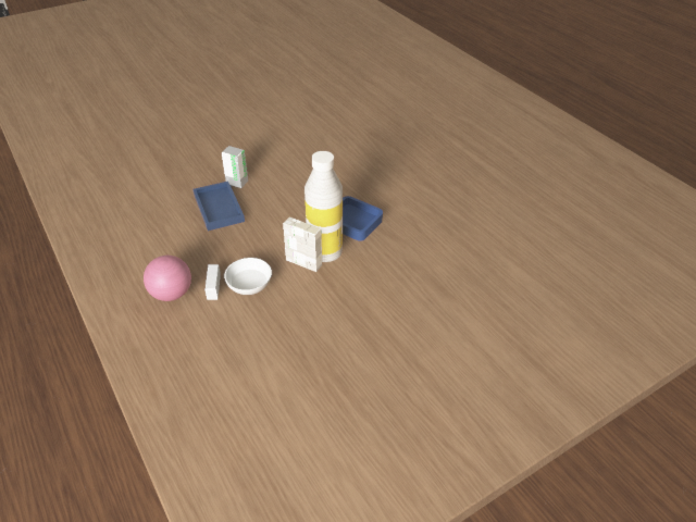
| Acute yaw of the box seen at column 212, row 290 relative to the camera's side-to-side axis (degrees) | 86 |
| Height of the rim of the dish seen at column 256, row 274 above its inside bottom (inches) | 0.6 |
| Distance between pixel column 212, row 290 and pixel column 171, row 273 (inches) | 2.5 |
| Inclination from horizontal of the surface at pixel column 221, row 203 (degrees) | 0 |
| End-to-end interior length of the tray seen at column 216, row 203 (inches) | 3.6 |
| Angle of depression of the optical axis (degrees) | 44 |
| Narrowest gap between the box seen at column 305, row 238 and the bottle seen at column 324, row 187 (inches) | 0.2 |
